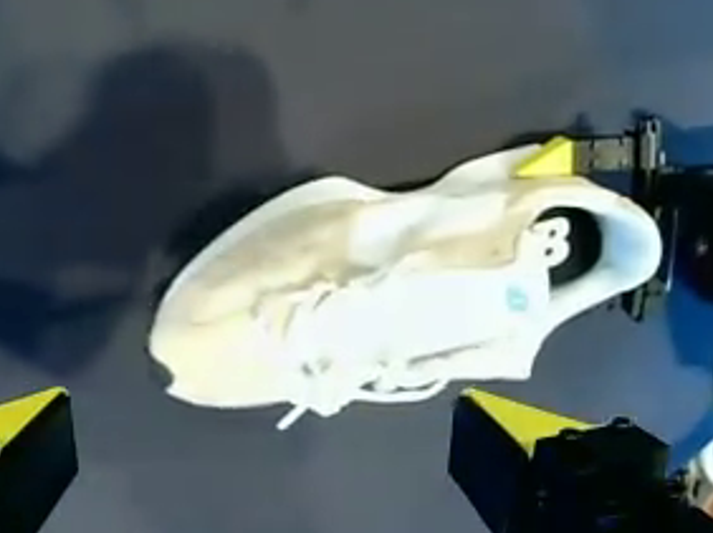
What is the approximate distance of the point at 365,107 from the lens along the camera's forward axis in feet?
1.025

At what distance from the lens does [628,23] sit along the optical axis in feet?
1.214

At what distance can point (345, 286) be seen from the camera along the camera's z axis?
0.248 m

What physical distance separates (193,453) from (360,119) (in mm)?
244

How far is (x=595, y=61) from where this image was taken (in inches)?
14.39

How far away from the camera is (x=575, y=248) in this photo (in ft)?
1.085

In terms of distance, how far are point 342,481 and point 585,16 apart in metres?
0.395

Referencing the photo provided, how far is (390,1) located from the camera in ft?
0.986

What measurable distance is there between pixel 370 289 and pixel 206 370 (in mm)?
91

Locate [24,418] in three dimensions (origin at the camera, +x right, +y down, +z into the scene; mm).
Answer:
(-61, 31, 84)

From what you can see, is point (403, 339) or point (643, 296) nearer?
point (403, 339)

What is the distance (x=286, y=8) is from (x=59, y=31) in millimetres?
132

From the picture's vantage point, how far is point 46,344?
0.285 meters

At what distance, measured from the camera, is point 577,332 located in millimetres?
426

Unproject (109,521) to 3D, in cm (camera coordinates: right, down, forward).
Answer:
(-17.0, 19.5, 33.2)

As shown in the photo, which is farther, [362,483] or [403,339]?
[362,483]

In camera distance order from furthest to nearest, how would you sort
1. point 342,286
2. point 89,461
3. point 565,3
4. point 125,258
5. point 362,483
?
point 362,483 → point 565,3 → point 89,461 → point 125,258 → point 342,286

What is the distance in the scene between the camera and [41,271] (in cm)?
27.2

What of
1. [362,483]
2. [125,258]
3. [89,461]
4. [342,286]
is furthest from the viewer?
[362,483]

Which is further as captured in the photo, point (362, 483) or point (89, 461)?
point (362, 483)

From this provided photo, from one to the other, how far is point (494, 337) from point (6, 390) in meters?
0.292

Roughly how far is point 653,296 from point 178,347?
11.67 inches

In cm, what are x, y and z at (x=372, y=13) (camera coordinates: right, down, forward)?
(1.4, -15.2, 29.9)
